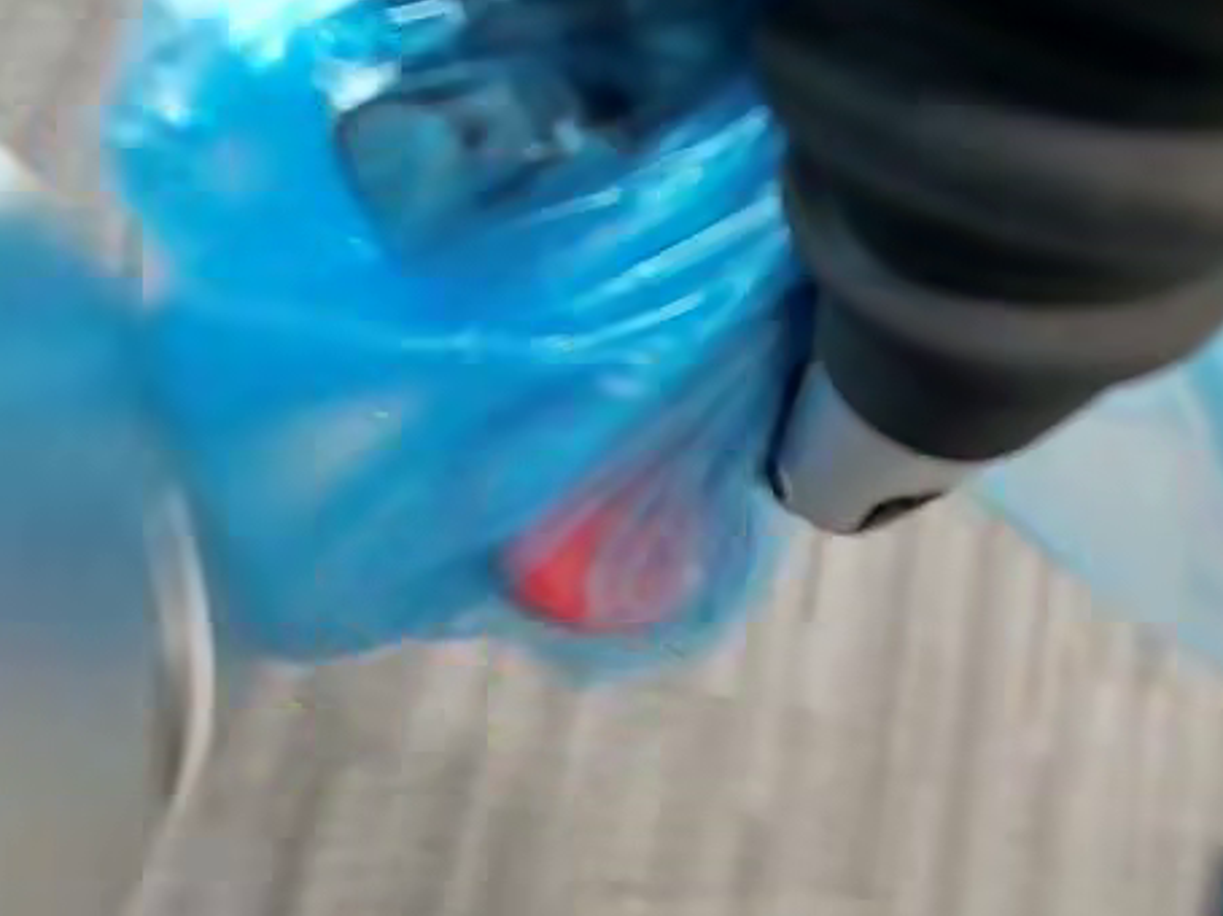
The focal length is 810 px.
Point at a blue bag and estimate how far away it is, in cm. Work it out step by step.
Pixel: (370, 305)
Opposite edges: (153, 328), (799, 307)
Size in the image = √((799 - 153)² + (328 - 307)²) = 646 px
Real size ≈ 6.8 cm
Distance = focal length × real size / size in the image = 810 × 6.8 / 646 = 8.5 cm
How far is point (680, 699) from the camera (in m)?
0.705
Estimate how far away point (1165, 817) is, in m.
1.038
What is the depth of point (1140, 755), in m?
1.024
